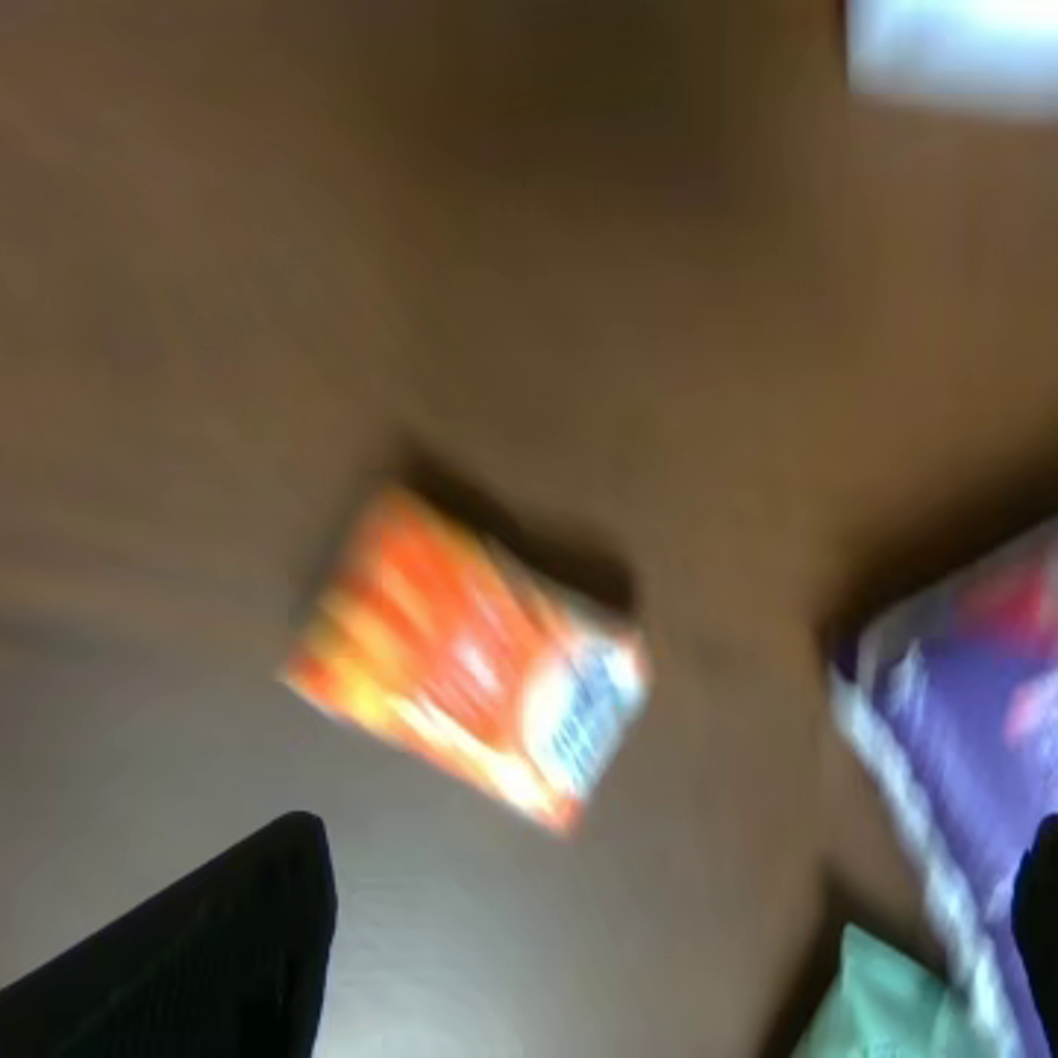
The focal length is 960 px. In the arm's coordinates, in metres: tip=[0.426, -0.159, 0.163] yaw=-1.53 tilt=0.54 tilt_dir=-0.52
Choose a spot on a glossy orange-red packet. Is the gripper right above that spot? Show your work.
Glossy orange-red packet: at (451, 656)
Where the gripper would land: (492, 667)
Error right in the picture: about -0.009 m
Error up in the picture: about 0.002 m
Picture right, in the arm's axes = (cos(yaw), sin(yaw)) = (cos(-1.53), sin(-1.53)) = (0.041, -0.999)
Picture up, in the arm's axes = (-sin(yaw), cos(yaw)) = (0.999, 0.041)
Move = error right * picture right + error up * picture up = -0.009 * (0.041, -0.999) + 0.002 * (0.999, 0.041) = (0.002, 0.009) m
Goal = tip + move = (0.426, -0.159) + (0.002, 0.009) = (0.428, -0.150) m
Distance to move = sqrt(0.002^2 + 0.009^2) = 0.009 m
Lined up (within 0.02 m)? 0.009 < 0.02, so yes
